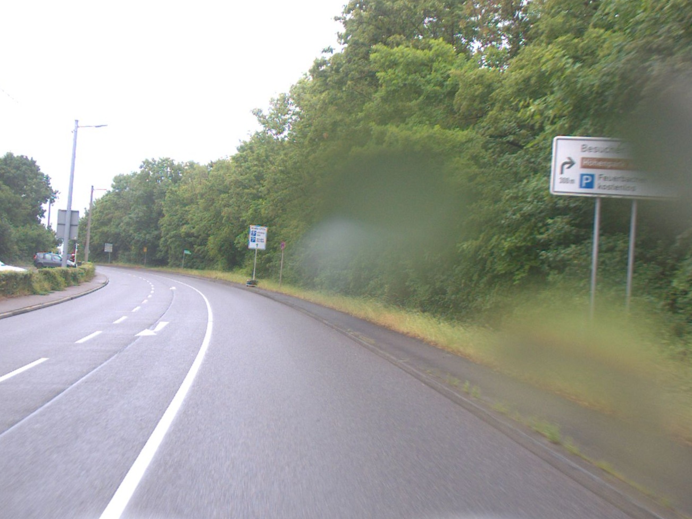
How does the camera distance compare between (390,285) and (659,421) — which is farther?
(390,285)

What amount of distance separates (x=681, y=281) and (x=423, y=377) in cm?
535

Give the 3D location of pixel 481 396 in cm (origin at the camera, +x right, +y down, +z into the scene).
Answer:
(155, 149, 992)

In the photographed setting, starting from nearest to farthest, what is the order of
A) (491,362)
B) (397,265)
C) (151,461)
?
(151,461)
(491,362)
(397,265)

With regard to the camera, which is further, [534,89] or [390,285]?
[390,285]

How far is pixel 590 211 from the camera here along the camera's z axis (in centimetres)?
1852

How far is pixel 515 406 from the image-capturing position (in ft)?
29.0

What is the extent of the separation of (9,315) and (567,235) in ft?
50.4

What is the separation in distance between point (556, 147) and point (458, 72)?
22.8 ft

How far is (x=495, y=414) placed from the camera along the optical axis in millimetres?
8847

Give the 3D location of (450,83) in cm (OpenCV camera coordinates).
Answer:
(287, -464, 2396)

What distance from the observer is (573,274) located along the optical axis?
18066 millimetres

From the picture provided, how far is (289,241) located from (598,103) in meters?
43.0

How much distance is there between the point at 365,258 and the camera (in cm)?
3971

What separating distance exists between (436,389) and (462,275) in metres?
11.8

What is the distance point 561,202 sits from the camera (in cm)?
1772

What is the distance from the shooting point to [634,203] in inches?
758

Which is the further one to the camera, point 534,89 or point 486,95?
point 486,95

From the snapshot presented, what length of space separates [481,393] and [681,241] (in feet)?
26.0

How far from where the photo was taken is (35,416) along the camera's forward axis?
28.2ft

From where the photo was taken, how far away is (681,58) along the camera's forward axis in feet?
40.7

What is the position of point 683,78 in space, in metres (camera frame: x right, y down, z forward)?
(4.66, -2.38, 12.18)

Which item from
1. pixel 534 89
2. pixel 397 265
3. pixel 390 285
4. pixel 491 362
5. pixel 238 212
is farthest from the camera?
pixel 238 212
